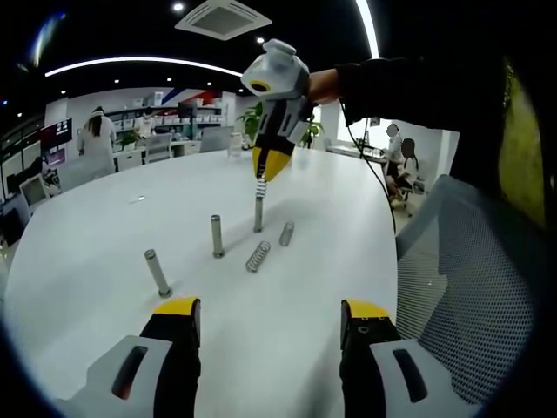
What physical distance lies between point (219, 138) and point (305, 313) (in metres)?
2.65

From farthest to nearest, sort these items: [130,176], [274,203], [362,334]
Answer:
1. [130,176]
2. [274,203]
3. [362,334]

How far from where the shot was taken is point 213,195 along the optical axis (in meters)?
0.44

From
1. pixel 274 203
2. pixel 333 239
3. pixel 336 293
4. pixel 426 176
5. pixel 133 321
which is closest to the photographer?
pixel 133 321

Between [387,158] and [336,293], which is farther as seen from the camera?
[387,158]

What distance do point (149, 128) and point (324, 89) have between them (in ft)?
14.13

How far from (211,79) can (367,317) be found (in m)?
6.75

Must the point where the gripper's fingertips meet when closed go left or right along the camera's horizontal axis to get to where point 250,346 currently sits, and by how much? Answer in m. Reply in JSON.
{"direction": "left", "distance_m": 0.025}

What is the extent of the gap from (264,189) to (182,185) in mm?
366

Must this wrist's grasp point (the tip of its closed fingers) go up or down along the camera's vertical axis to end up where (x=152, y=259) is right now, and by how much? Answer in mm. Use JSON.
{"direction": "up", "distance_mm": 19}

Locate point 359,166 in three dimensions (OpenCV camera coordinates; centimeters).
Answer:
(57.7, -33.4, 112.3)

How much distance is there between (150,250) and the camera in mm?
143

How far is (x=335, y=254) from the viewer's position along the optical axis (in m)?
0.26

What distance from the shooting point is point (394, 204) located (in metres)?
2.70

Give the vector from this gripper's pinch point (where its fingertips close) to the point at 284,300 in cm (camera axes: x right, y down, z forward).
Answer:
(0.6, 3.1, 6.5)

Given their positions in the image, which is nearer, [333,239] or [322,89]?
[322,89]

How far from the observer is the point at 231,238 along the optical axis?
28.1 centimetres

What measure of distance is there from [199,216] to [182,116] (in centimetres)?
429.2

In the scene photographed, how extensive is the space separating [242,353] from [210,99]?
271.77 inches

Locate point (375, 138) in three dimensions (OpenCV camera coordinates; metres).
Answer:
(1.775, -1.359, 2.686)

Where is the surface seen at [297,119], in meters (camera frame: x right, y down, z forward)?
(0.029, -0.126, 0.217)

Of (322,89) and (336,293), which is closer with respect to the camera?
(336,293)

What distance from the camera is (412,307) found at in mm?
161

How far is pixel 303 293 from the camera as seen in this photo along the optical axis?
19.0 cm

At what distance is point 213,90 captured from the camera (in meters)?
5.10

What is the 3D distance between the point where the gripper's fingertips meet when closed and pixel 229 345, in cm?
6.9

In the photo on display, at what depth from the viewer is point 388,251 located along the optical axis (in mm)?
268
